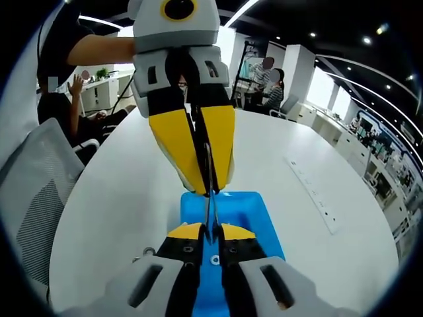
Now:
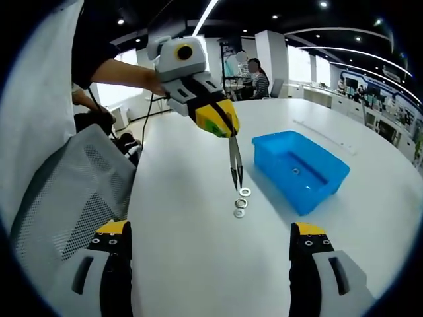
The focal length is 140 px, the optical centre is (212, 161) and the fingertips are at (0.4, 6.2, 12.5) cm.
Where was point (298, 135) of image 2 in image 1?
[260, 199]
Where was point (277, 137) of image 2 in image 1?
[235, 197]
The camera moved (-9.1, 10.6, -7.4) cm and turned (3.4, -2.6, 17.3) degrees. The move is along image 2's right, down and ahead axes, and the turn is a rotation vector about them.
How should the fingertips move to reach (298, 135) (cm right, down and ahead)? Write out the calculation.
Match in image 1: (260, 199)
Lens distortion: too large to triangulate
Depth by eye: about 26.5 cm
Right of the camera: about 19.1 cm
Down from the camera: about -5.9 cm
From the fingertips = (right, down, depth) - fingertips = (19.1, -5.9, 26.5) - (0.4, 6.2, 12.5) = (18.7, -12.1, 14.0) cm
Between the fingers? no
